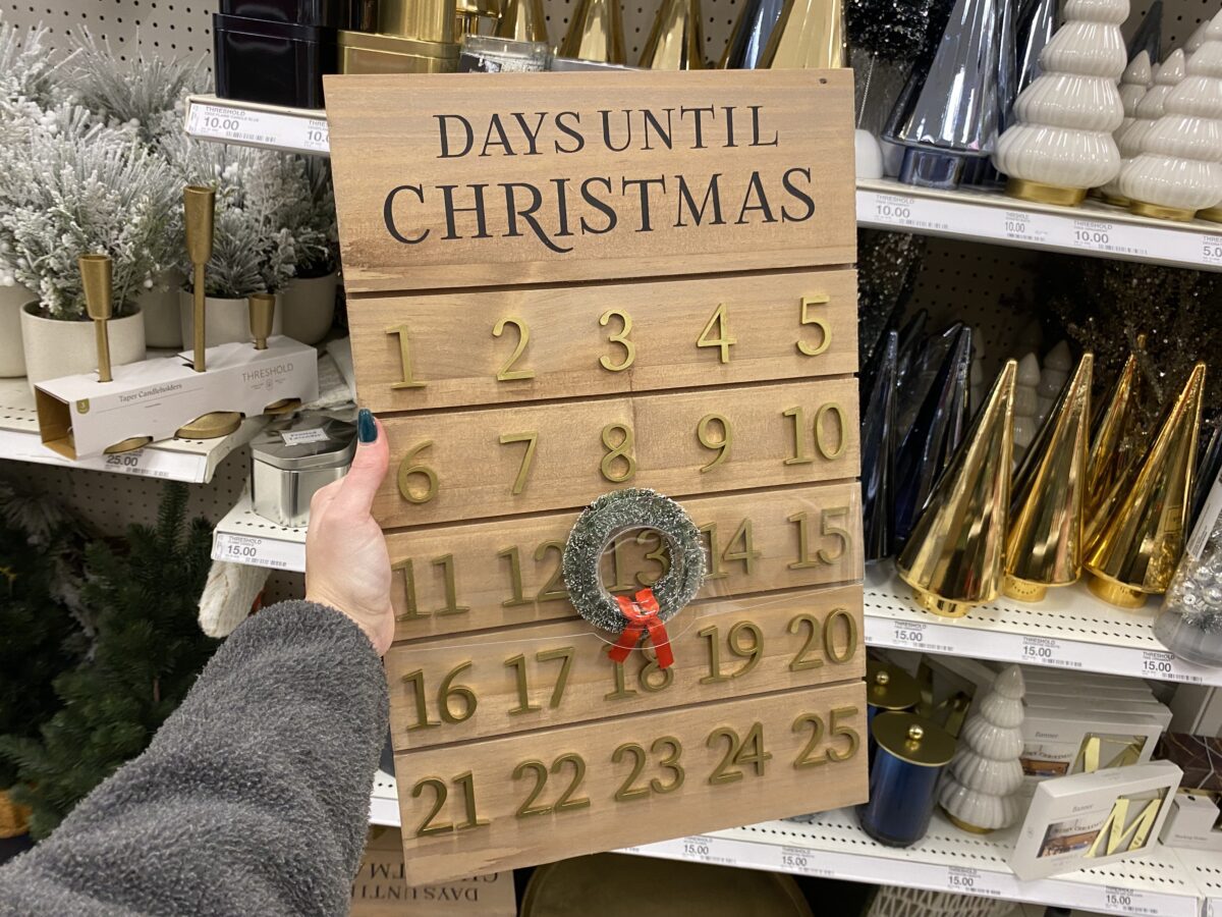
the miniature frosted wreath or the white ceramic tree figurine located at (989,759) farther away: The white ceramic tree figurine
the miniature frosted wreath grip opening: 9.1 cm
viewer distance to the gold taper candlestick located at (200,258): 95.9 cm
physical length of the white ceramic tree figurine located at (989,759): 17.0 cm
